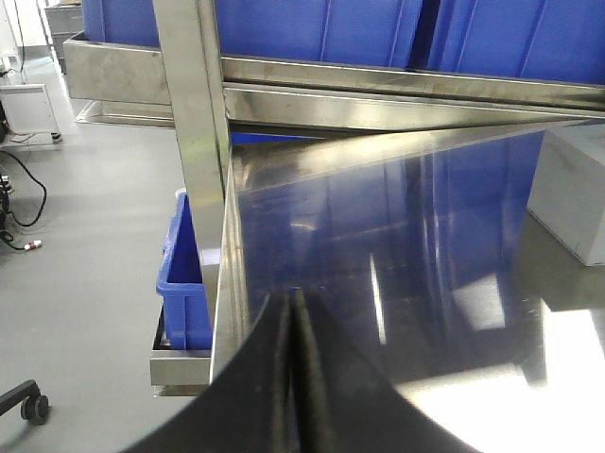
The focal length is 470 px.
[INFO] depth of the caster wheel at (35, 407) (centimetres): 114
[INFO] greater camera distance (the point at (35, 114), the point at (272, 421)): point at (35, 114)
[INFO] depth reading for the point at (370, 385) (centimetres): 8
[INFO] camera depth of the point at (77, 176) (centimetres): 233
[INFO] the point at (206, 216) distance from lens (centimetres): 66
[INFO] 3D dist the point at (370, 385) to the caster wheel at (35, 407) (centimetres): 132
